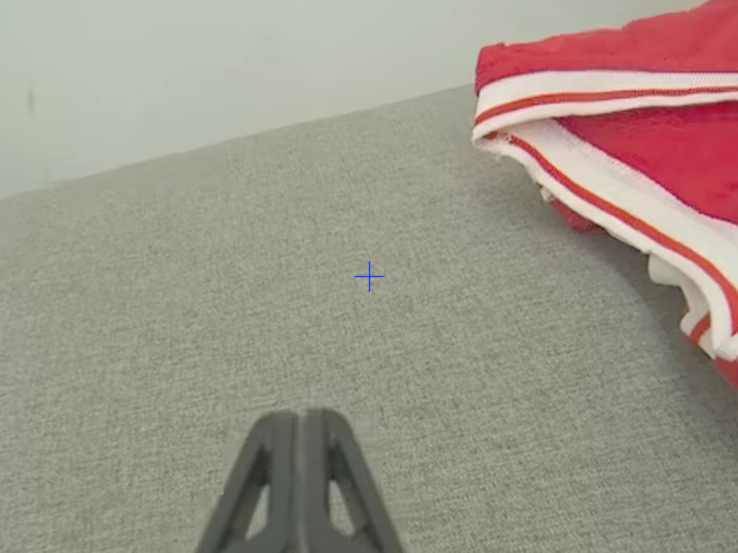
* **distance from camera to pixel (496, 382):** 0.239 metres
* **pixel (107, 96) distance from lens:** 0.619 metres
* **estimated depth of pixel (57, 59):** 0.601 metres
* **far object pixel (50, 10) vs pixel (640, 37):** pixel (50, 10)
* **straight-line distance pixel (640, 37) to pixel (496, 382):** 0.135 metres
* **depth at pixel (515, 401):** 0.233 metres
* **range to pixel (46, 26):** 0.589 metres
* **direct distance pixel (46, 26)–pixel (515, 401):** 0.498 metres
